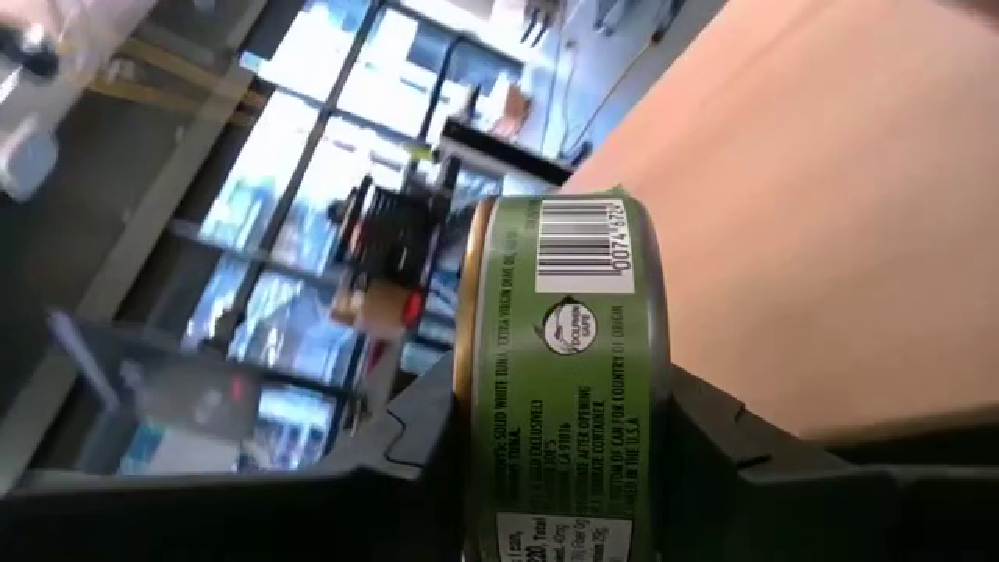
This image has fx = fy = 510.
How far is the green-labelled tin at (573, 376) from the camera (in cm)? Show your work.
Actual size ≈ 3.1 cm
Edge pixels: (472, 372), (667, 380)
Size in the image = sqrt((667 - 472)^2 + (380 - 372)^2) = 195 px
Distance from the camera = focal length * actual size / size in the image = 510 * 3.1 / 195 = 8.1 cm
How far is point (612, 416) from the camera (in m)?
0.079
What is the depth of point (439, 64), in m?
4.114
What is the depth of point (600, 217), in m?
0.096
